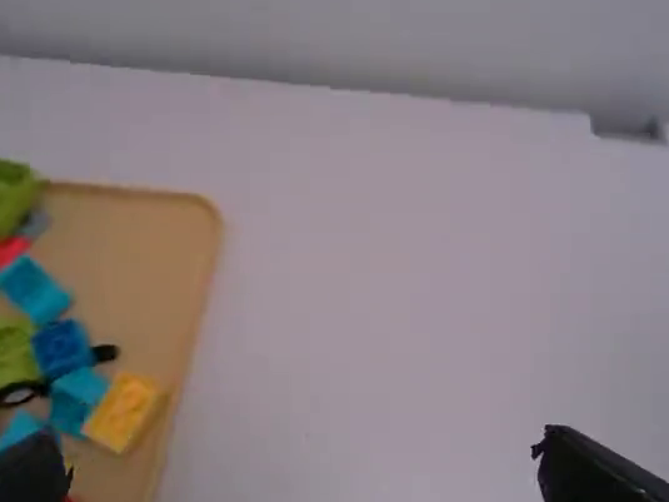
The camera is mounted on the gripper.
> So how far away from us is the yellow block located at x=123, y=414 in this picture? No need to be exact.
Roughly 318 millimetres.
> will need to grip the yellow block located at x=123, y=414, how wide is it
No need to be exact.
My estimate is 35 millimetres.
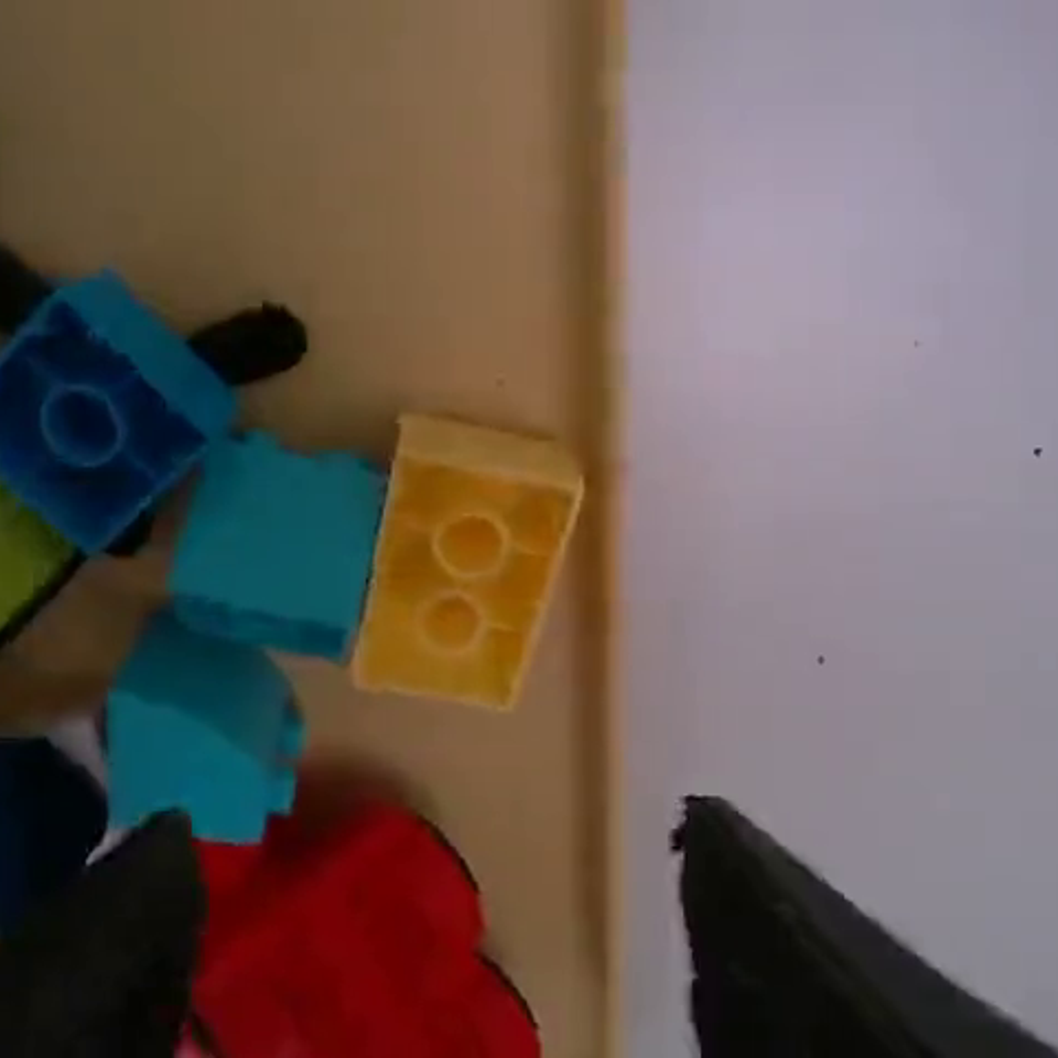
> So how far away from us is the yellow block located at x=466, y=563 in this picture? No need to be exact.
Roughly 151 millimetres.
